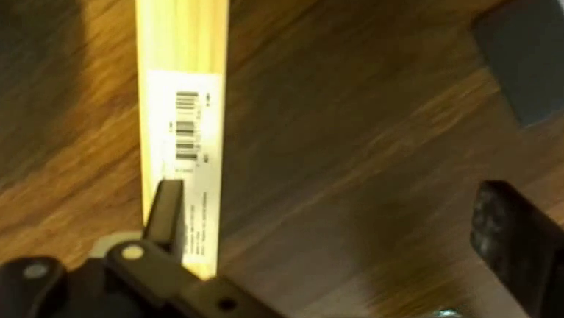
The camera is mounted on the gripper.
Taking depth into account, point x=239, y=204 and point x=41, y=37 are 10.1 centimetres apart.
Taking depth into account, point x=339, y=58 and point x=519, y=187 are 9.9 centimetres apart.
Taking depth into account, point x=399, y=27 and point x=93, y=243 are 15.4 centimetres apart.
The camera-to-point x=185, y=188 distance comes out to 21.2 centimetres.
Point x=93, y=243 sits 23.1 centimetres from the camera.
